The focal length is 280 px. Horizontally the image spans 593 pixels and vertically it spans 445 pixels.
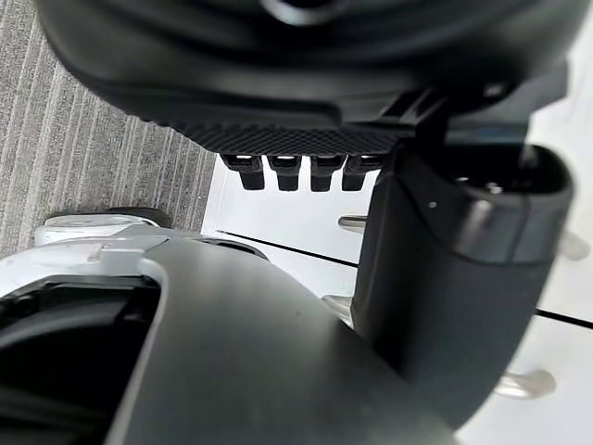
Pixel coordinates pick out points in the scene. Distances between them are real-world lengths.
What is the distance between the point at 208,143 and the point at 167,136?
53.8cm

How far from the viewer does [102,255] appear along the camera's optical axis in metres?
0.089

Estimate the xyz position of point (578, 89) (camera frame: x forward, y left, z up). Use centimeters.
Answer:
(11.9, -11.9, 6.7)

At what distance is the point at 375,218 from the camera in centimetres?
6.0

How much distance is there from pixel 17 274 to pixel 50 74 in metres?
0.532

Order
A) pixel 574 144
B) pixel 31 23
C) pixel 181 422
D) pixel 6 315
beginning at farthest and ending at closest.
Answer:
pixel 31 23 > pixel 574 144 > pixel 6 315 > pixel 181 422

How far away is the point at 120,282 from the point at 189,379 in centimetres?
4.9

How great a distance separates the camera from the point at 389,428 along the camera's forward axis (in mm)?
42

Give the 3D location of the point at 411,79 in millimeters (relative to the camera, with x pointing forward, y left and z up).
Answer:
(45, -17, 26)

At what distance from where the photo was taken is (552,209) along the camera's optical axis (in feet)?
0.133

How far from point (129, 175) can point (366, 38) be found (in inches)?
22.75

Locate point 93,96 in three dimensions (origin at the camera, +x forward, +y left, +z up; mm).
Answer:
(456, 363, 240)

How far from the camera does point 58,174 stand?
17.57 inches

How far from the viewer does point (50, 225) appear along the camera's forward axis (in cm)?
44.4

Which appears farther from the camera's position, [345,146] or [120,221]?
[120,221]

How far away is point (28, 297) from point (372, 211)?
3.47 inches

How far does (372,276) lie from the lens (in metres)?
0.059

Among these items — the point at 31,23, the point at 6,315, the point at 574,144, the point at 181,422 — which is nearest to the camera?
the point at 181,422

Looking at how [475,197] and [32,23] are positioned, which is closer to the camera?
[475,197]

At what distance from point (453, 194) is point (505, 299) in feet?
0.068

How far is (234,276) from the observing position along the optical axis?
0.234ft

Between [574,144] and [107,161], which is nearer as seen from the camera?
[574,144]

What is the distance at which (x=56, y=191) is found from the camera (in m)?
0.448
